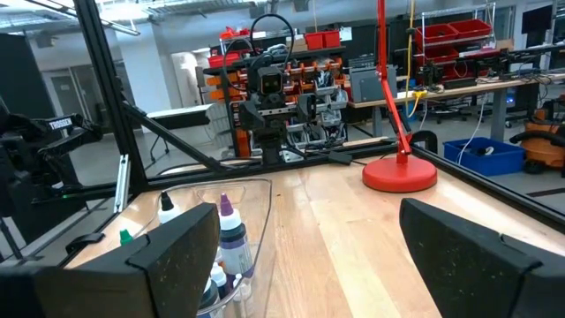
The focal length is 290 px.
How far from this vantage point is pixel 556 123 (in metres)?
2.047

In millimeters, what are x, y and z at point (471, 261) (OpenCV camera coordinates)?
(47, 25, 70)

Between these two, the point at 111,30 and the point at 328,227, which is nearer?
the point at 328,227

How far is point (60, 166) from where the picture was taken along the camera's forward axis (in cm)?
73.7

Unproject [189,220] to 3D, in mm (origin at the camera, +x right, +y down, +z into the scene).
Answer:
(-28, 17, 82)

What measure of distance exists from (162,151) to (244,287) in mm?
3643

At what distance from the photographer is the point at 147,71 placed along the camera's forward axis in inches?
185.79

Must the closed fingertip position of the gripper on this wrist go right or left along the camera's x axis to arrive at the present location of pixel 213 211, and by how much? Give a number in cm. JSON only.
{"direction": "left", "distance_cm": 3.4}

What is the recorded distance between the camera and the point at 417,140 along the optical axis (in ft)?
2.424

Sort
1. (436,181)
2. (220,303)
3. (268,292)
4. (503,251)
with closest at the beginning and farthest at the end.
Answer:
(503,251) < (220,303) < (268,292) < (436,181)

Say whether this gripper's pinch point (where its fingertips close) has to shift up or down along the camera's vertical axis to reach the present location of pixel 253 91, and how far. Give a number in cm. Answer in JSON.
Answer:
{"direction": "up", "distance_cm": 17.6}

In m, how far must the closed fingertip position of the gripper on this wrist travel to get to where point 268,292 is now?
0.261

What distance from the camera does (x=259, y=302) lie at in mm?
319

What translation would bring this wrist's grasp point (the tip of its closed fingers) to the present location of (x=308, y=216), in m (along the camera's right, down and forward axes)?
(0.031, 0.078, 0.382)

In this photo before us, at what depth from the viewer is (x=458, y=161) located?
2.417 meters

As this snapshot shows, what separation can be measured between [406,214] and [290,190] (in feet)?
1.699

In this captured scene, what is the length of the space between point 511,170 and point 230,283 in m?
2.692

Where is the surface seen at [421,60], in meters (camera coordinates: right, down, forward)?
(1.833, -1.345, 3.769)

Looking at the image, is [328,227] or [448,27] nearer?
[328,227]

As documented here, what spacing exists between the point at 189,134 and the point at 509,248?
4.200 meters

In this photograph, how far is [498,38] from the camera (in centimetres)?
425.1

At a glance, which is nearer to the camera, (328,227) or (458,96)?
(328,227)

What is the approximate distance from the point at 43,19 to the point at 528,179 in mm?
6083

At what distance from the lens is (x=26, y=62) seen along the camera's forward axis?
2566mm

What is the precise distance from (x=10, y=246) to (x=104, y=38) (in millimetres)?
2584

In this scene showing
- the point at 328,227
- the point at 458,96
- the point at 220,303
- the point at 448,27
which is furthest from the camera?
the point at 448,27

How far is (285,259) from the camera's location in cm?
38.8
